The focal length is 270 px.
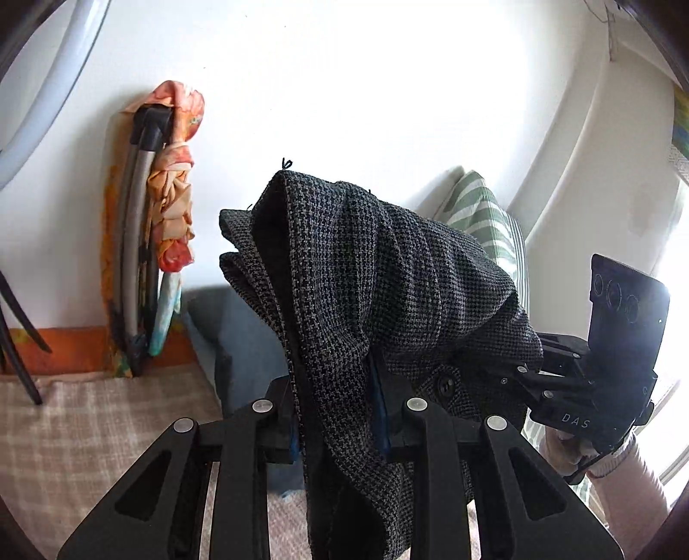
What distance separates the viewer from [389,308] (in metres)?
0.111

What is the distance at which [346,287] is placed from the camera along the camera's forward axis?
10.0cm

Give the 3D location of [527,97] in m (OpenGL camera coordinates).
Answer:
(0.533, 0.530, -0.465)

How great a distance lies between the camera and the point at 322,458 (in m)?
0.084

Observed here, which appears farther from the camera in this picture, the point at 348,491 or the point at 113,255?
the point at 113,255

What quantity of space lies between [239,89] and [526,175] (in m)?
1.044

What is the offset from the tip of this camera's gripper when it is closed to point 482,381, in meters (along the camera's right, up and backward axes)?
(0.085, -0.024, -0.005)

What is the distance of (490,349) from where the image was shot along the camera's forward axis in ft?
0.446

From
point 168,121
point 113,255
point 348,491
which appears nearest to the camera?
point 348,491

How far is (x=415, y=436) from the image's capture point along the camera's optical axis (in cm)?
6.4

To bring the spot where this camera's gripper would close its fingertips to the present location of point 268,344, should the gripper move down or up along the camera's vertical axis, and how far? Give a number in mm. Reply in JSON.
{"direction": "down", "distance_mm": 37}

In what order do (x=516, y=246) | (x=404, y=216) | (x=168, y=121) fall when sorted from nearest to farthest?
(x=404, y=216), (x=168, y=121), (x=516, y=246)

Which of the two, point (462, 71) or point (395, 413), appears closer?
point (395, 413)

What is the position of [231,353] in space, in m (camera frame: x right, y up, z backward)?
(-0.114, -0.074, -0.258)

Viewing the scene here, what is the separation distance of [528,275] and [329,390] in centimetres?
110.1

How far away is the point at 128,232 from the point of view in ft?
0.590

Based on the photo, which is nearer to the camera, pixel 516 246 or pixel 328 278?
pixel 328 278

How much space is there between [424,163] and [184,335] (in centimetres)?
50.3

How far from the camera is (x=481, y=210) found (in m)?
0.501

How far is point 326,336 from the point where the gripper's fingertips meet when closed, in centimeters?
4.2

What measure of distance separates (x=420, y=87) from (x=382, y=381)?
0.431 m

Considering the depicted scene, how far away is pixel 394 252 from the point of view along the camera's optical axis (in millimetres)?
112

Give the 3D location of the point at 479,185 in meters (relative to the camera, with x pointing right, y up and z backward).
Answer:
(0.307, 0.216, -0.498)

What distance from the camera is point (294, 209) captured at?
0.294 feet

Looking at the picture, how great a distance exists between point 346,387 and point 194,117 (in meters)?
0.242

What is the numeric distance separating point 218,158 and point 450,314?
27.7cm

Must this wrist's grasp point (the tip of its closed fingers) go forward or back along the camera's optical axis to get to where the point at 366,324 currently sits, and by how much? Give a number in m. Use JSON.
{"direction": "back", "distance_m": 0.024}
